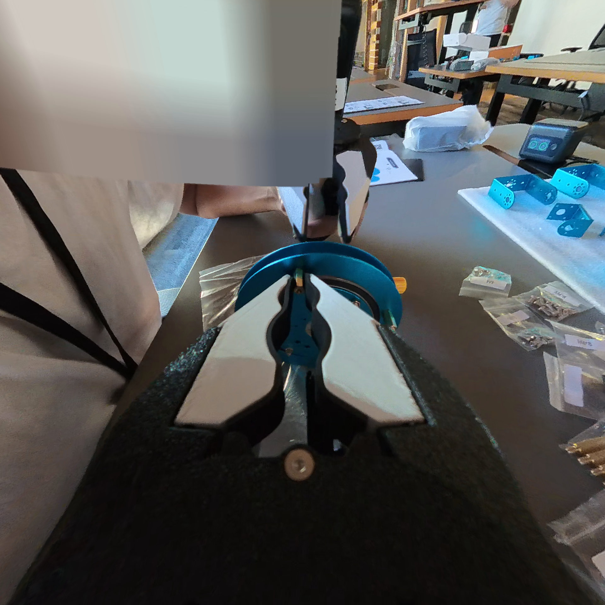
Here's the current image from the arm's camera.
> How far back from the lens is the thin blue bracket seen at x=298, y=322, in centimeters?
17.0
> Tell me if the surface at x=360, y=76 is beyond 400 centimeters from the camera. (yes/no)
no
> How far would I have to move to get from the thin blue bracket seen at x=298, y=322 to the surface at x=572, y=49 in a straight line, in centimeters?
628.8
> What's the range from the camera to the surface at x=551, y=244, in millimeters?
306
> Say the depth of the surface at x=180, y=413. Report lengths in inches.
2.6
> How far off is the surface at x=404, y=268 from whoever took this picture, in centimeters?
31.2
